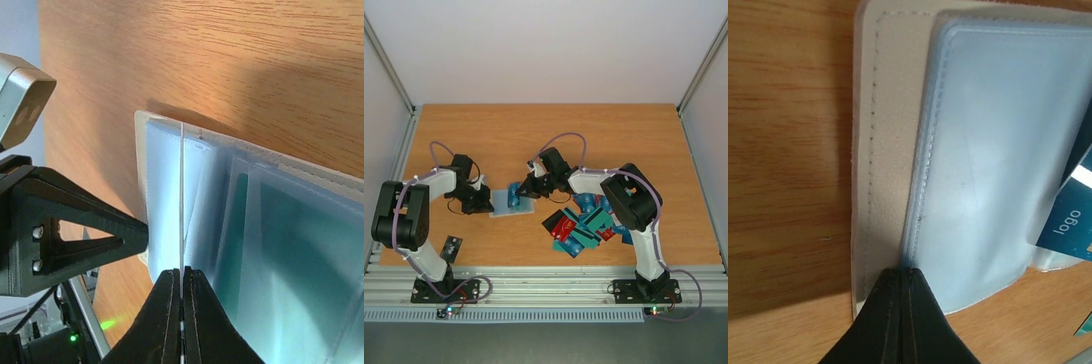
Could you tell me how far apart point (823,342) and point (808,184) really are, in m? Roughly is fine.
~0.06 m.
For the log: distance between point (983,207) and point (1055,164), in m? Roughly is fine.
~0.03 m.
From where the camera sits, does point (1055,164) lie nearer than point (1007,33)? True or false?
False.
